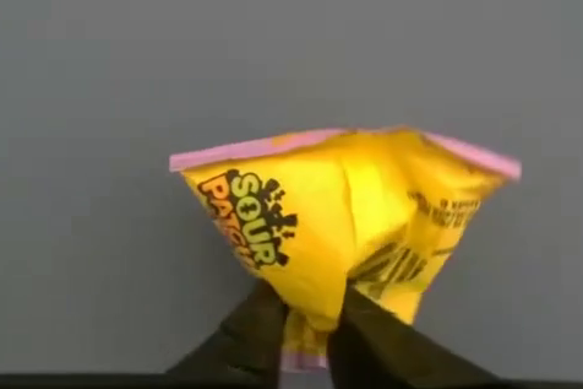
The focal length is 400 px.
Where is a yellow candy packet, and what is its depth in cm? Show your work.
Pixel: (342, 206)
Opposite edges: (245, 265), (462, 142)
Apparent span = √((462 − 245)² + (265 − 142)²) = 249 px
True span ≈ 5.0 cm
Depth = focal length × true span / apparent span = 400 × 5.0 / 249 = 8.0 cm
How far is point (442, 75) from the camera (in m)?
0.109
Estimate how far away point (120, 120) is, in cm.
10.6
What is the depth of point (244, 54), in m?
0.107
